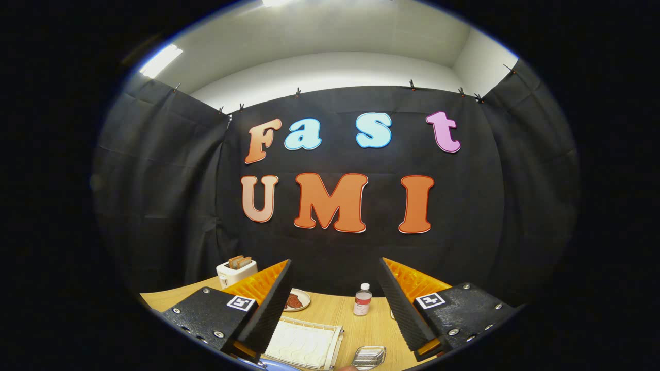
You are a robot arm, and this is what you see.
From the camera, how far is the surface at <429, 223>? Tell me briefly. 63.9cm from the camera.
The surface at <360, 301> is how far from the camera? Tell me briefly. About 45.0cm.
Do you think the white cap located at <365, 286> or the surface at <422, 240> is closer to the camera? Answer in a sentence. The white cap located at <365, 286> is nearer.
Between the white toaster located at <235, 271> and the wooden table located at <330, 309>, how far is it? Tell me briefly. Estimated: 41.1cm.
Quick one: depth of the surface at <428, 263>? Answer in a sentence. The surface at <428, 263> sits about 61.2cm away.
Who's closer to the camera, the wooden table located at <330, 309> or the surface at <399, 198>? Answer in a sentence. The wooden table located at <330, 309> is the nearer one.
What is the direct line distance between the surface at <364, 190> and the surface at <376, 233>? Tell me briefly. Straight line: 22.1cm.
